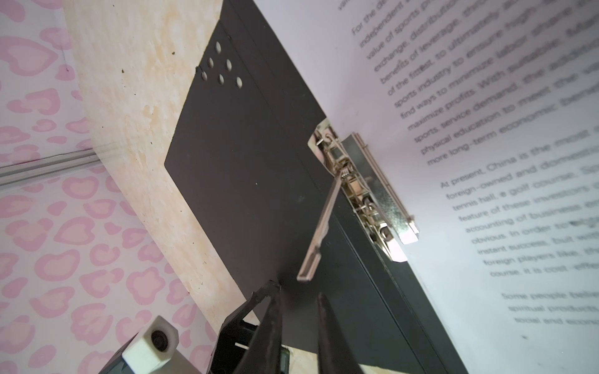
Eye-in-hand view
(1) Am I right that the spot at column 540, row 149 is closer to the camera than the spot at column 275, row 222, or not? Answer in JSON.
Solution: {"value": true}
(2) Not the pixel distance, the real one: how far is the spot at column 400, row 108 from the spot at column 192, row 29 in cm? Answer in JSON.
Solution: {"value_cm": 17.9}
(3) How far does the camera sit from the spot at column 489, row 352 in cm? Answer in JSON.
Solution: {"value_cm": 12.4}
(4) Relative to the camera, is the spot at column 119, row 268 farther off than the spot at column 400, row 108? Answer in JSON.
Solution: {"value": true}
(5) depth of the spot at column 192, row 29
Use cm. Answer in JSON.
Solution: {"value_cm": 17.5}
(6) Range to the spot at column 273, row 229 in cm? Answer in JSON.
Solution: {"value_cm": 21.0}
